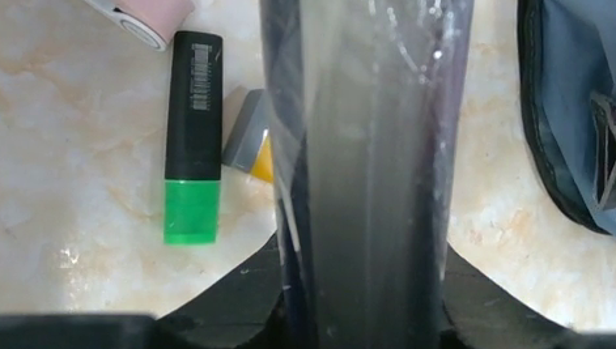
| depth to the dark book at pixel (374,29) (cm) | 5.1 |
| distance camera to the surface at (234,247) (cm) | 31.1 |
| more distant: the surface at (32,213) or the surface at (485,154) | surface at (485,154) |
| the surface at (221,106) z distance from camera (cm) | 29.0 |
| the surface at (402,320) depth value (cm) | 6.2 |
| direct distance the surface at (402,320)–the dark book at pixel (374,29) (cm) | 3.2 |
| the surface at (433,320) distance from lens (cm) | 6.4 |
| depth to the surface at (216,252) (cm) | 30.6 |
